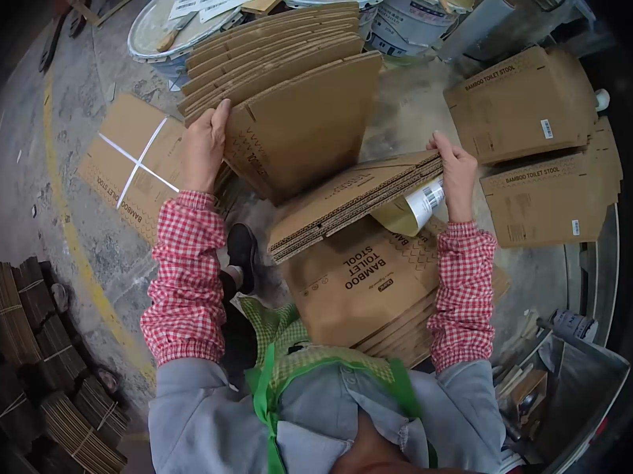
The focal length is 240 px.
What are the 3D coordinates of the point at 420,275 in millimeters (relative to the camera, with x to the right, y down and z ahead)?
(209, 76, 453)

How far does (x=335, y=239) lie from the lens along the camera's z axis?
0.62 m

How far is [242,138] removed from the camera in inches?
14.82

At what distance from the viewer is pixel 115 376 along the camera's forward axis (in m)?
0.76

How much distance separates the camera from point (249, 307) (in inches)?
21.05

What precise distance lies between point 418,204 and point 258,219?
561 millimetres

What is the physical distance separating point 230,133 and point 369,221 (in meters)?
0.40

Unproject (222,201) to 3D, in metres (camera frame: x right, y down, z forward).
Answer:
(-0.302, -0.115, 0.739)

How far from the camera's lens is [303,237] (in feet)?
1.06

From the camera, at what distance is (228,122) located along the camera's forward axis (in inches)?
12.63

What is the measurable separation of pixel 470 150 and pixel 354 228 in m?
0.63

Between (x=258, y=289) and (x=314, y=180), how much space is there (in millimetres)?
405

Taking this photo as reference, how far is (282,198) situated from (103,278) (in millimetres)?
902

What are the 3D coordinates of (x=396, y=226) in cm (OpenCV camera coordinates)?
(18.9, -2.4, 55.0)

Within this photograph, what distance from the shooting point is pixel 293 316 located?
590 millimetres

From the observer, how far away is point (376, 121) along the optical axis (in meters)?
0.78

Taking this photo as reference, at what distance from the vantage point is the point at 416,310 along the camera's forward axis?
422 mm

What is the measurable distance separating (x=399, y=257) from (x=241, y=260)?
0.48 meters
